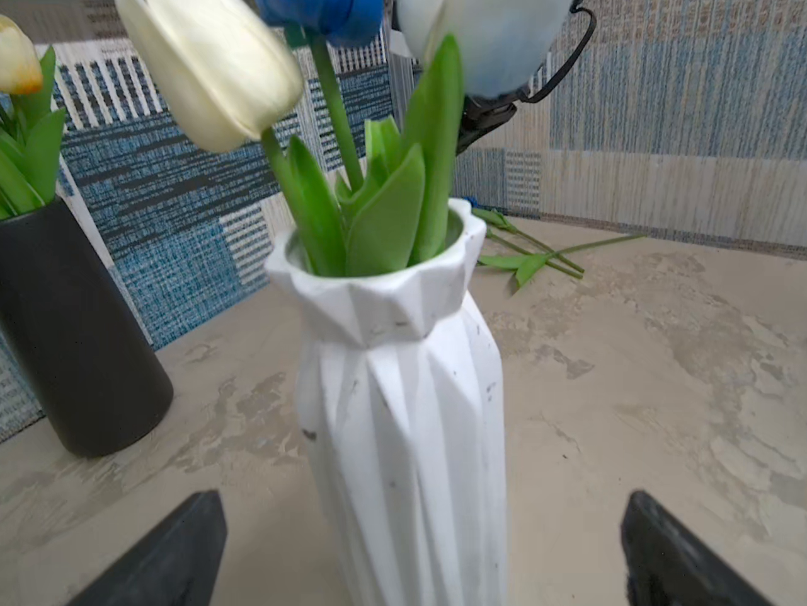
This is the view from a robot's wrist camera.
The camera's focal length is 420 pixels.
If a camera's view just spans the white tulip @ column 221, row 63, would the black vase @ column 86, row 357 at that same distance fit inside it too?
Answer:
no
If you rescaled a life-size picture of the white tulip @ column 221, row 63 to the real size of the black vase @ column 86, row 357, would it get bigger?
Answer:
yes
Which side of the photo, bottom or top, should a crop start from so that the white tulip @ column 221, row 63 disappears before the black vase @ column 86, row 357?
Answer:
top
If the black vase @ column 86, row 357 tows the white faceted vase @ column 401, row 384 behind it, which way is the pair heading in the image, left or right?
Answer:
left
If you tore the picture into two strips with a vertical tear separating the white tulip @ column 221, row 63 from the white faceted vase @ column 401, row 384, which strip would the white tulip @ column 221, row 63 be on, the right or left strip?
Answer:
left
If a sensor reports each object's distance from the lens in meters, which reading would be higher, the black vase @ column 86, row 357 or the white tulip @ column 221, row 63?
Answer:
the black vase
